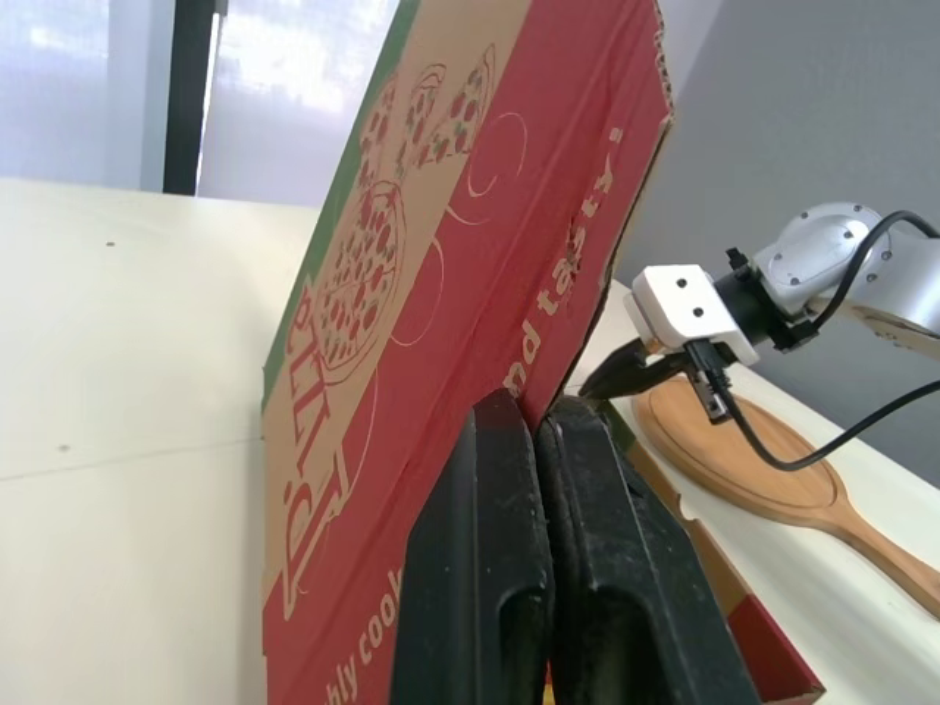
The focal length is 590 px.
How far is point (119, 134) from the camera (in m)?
0.637
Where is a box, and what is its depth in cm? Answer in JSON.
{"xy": [514, 118], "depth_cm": 13.3}
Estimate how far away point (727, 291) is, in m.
0.355
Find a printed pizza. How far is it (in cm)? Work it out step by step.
Position in the image: (360, 265)
Edges: (324, 368), (393, 185)
Span in the image = √((393 - 324)² + (368 - 185)²) = 196 px
Real span ≈ 6.9 cm
Distance = focal length × real span / span in the image = 590 × 6.9 / 196 = 20.8 cm
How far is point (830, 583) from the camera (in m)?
0.400
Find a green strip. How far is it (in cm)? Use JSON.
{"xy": [400, 30], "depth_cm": 23.1}
